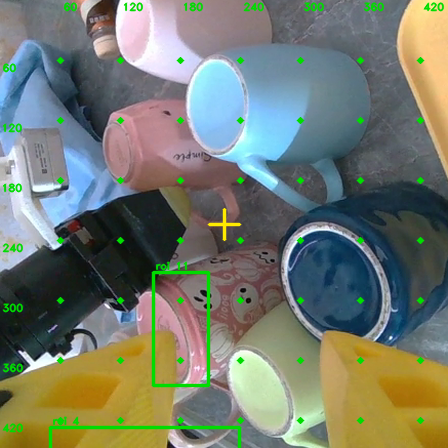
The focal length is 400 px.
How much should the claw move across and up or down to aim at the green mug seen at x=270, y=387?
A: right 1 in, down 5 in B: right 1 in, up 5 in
A: right 1 in, down 5 in

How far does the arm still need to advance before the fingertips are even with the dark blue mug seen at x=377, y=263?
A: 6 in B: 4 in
B: 4 in

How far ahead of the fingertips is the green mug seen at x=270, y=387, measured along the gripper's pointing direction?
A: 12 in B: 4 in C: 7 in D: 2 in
B: 4 in

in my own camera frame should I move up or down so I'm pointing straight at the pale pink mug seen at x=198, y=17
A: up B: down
A: up

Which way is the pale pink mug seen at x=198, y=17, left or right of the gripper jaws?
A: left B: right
A: left

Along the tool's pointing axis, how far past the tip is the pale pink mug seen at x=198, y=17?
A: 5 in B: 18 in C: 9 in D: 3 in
C: 9 in

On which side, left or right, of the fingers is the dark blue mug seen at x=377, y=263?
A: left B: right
B: right

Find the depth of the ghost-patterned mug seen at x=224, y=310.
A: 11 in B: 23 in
A: 11 in

